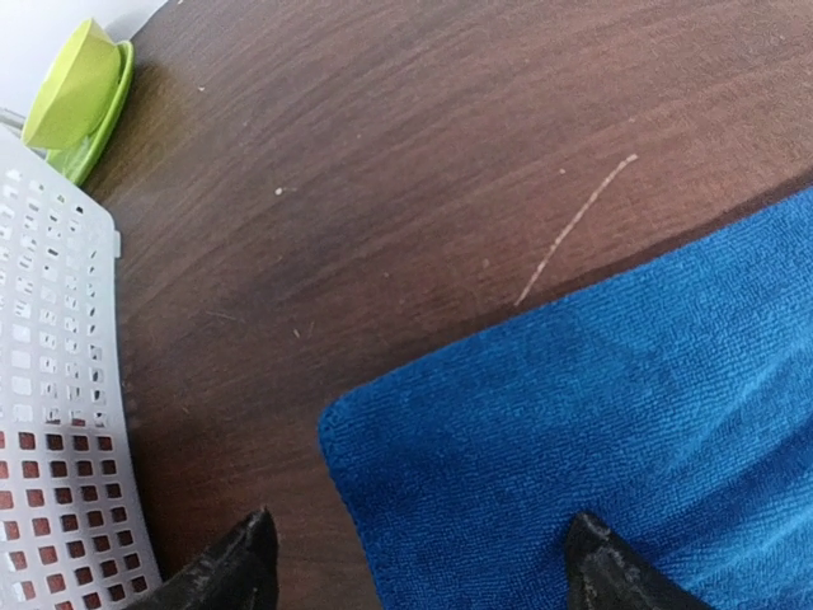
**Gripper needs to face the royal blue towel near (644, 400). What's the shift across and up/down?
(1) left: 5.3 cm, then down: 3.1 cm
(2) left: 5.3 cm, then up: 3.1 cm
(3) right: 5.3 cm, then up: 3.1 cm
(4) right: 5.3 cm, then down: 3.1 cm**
3

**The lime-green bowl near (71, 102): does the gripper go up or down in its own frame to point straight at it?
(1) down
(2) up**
2

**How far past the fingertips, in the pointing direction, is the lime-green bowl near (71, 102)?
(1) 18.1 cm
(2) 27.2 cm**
1

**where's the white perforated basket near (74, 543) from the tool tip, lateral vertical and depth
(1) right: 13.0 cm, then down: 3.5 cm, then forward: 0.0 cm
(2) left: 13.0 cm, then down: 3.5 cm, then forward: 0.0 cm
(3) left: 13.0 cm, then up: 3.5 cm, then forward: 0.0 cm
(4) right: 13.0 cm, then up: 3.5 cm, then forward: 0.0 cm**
2

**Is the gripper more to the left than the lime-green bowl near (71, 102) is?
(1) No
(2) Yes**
1

